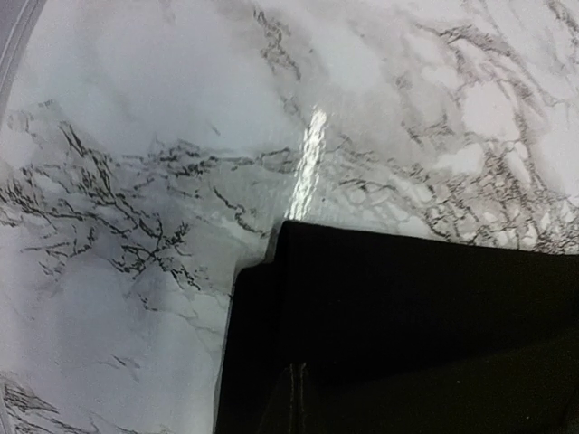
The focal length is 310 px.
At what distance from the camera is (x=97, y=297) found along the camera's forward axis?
0.118 meters

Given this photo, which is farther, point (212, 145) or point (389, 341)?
point (389, 341)

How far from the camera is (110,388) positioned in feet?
0.401

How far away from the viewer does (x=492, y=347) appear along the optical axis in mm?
163

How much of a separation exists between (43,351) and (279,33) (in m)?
0.199

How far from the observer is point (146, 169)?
0.118 metres

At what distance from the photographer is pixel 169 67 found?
0.377ft

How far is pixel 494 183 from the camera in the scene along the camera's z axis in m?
0.161

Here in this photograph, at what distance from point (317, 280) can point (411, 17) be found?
15.3cm

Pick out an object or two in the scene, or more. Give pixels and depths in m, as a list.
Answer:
- cloth (407, 316): 0.147 m

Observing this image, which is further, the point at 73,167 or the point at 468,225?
the point at 468,225

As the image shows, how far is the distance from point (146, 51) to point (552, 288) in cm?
30.4

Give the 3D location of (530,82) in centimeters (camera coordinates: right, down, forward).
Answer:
(17.7, -10.5, 16.5)

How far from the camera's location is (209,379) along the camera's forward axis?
0.133 metres

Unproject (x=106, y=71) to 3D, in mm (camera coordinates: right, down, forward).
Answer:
(-85, -68, 108)

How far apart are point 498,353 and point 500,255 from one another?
0.069m

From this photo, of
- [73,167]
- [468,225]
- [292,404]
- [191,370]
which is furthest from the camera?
[468,225]

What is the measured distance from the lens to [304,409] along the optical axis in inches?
2.66
